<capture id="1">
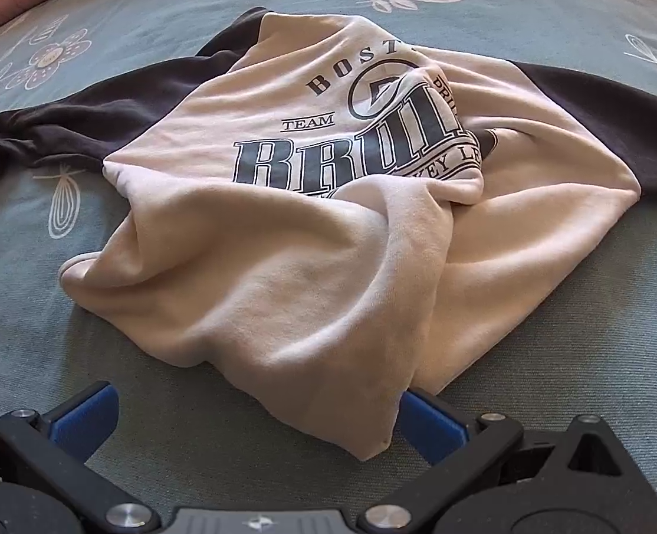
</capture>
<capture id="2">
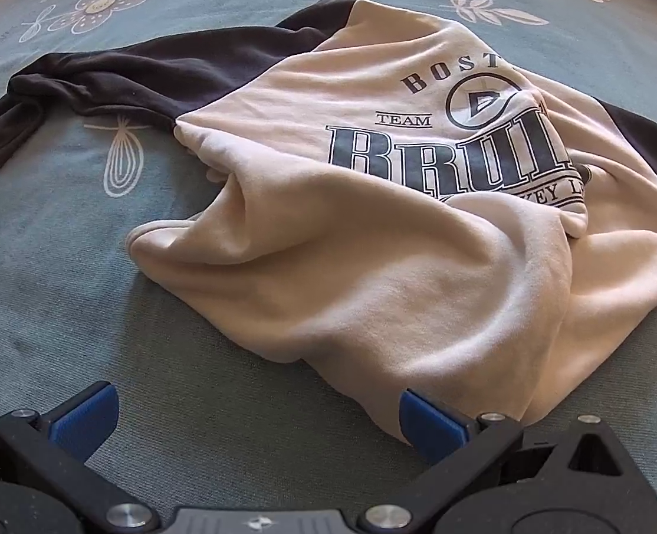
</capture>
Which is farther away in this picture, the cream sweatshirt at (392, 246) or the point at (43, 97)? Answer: the point at (43, 97)
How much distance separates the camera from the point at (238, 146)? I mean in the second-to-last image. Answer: 312 millimeters
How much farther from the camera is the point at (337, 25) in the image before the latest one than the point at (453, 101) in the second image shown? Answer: 49 millimeters
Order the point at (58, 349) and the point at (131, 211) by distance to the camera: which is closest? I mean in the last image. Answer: the point at (58, 349)
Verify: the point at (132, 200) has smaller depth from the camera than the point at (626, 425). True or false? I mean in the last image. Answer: false
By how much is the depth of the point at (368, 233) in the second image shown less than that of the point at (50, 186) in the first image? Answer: 139 millimeters
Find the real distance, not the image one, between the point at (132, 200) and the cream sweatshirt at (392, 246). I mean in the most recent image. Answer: 190 millimeters
